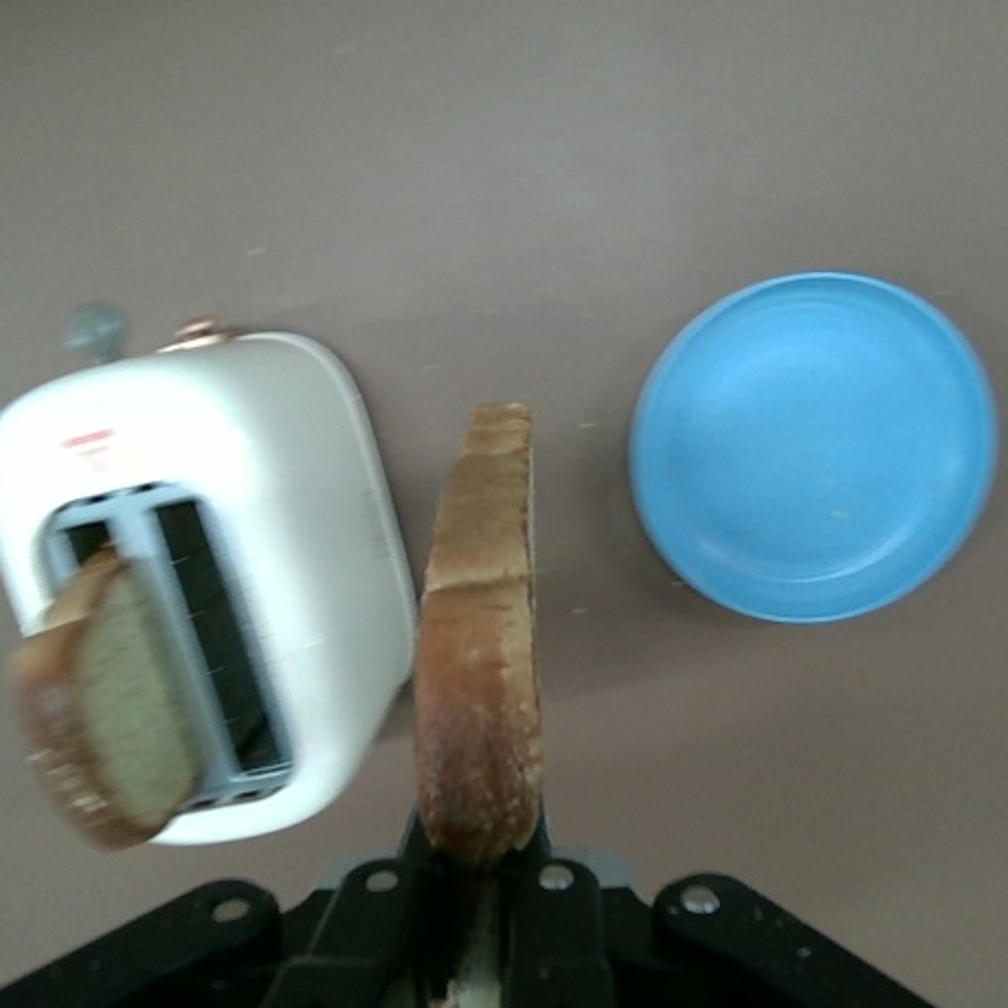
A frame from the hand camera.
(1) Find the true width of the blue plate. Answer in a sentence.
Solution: Width-wise, the blue plate comes in at 20.2 cm.
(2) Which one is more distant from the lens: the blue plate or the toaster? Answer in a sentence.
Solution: In terms of distance to the camera, between the blue plate and the toaster the larger belongs to the blue plate.
